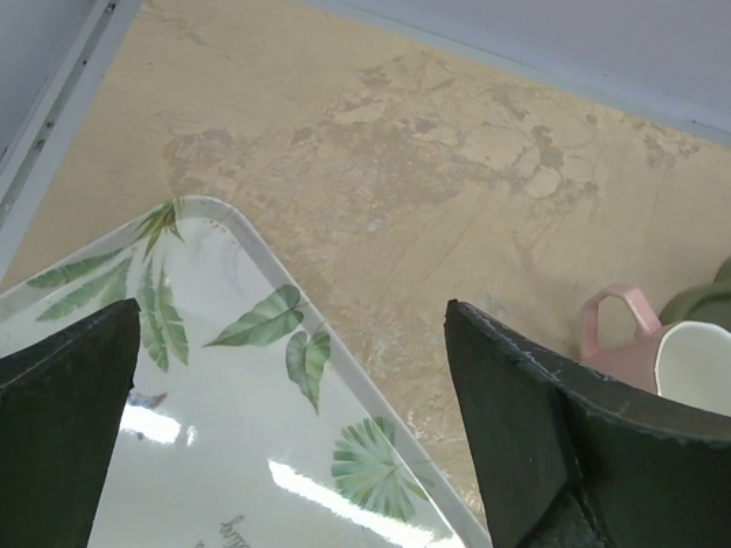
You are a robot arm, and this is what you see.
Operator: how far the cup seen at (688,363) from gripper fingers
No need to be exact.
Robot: 32cm
